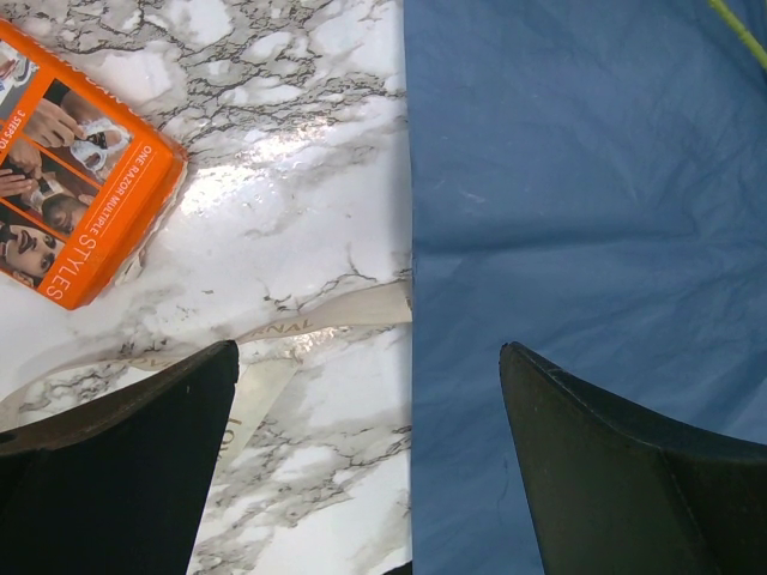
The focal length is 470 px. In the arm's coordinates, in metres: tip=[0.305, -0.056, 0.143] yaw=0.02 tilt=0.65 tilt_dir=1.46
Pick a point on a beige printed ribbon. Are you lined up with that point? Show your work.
Beige printed ribbon: at (381, 306)
Spot straight below the gripper: (353, 274)
Offset right in the image ≈ 0.017 m
Offset up in the image ≈ -0.019 m
Image right, in the arm's axes = (cos(yaw), sin(yaw)) = (cos(0.02), sin(0.02)) = (1.000, 0.020)
Image up, in the arm's axes = (-sin(yaw), cos(yaw)) = (-0.020, 1.000)
Move = offset right * image right + offset up * image up = 0.017 * (1.000, 0.020) + (-0.019) * (-0.020, 1.000) = (0.017, -0.019) m
New position = tip + move = (0.305, -0.056) + (0.017, -0.019) = (0.322, -0.075) m
Length of the move = sqrt(0.017^2 + (-0.019)^2) = 0.025 m
Lined up (within 0.02 m)? 0.025 >= 0.02, so no
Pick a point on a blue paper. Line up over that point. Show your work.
Blue paper: at (590, 134)
Spot straight below the gripper: (353, 274)
Offset right in the image ≈ 0.135 m
Offset up in the image ≈ 0.079 m
Image right, in the arm's axes = (cos(yaw), sin(yaw)) = (cos(0.02), sin(0.02)) = (1.000, 0.020)
Image up, in the arm's axes = (-sin(yaw), cos(yaw)) = (-0.020, 1.000)
Move = offset right * image right + offset up * image up = 0.135 * (1.000, 0.020) + 0.079 * (-0.020, 1.000) = (0.133, 0.082) m
New position = tip + move = (0.305, -0.056) + (0.133, 0.082) = (0.438, 0.026) m
Length of the move = sqrt(0.133^2 + 0.082^2) = 0.156 m
Lined up already (within 0.02 m)? 0.156 >= 0.02, so no
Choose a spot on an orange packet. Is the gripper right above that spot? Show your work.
Orange packet: at (89, 174)
Spot straight below the gripper: (353, 274)
Offset right in the image ≈ -0.125 m
Offset up in the image ≈ 0.057 m
Image right, in the arm's axes = (cos(yaw), sin(yaw)) = (cos(0.02), sin(0.02)) = (1.000, 0.020)
Image up, in the arm's axes = (-sin(yaw), cos(yaw)) = (-0.020, 1.000)
Move = offset right * image right + offset up * image up = -0.125 * (1.000, 0.020) + 0.057 * (-0.020, 1.000) = (-0.126, 0.054) m
New position = tip + move = (0.305, -0.056) + (-0.126, 0.054) = (0.179, -0.002) m
Length of the move = sqrt((-0.126)^2 + 0.054^2) = 0.137 m
Lined up (within 0.02 m)? 0.137 >= 0.02, so no
